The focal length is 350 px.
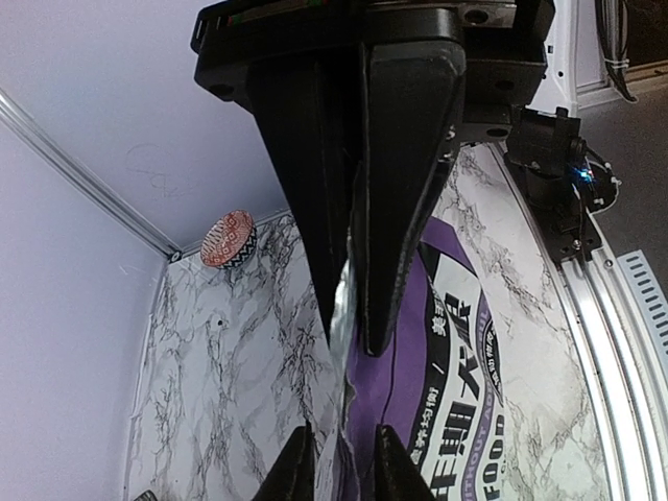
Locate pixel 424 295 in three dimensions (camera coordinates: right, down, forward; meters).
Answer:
(0.034, 0.015, 0.139)

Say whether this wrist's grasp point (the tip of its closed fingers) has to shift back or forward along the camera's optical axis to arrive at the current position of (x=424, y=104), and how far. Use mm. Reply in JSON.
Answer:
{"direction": "back", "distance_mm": 22}

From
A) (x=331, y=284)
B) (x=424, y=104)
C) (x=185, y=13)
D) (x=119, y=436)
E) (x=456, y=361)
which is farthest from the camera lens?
(x=119, y=436)

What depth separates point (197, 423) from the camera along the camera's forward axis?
472 mm

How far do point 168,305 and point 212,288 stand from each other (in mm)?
129

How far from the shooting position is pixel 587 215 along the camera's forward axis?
37.0 cm

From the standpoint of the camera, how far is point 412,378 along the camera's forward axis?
0.120 m

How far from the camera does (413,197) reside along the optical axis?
0.079m

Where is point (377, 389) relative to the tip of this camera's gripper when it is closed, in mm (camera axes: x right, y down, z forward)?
(10, -12, 11)

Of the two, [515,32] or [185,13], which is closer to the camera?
[515,32]

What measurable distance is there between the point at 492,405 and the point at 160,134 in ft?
2.095

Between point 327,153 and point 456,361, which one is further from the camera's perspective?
point 456,361

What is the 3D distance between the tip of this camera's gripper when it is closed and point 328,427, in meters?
0.331

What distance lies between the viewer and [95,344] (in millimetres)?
548

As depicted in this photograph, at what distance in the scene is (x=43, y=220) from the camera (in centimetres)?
50.2

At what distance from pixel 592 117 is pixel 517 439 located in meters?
0.498

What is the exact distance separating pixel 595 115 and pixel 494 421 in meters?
0.540

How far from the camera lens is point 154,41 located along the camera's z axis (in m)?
0.416

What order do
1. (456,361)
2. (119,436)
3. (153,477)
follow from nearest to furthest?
(456,361) < (153,477) < (119,436)

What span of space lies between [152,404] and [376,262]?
625 millimetres

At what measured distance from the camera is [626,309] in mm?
299

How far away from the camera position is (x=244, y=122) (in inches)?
21.82

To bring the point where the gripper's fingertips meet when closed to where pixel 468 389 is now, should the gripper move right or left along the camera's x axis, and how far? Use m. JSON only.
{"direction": "right", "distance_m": 0.058}

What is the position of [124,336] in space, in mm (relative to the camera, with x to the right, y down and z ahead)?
(-442, 161, 617)

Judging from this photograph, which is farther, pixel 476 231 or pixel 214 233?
pixel 214 233

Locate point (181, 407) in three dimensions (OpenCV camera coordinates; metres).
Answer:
(-0.262, 0.246, 0.503)

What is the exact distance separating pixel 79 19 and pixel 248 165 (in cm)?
41.1
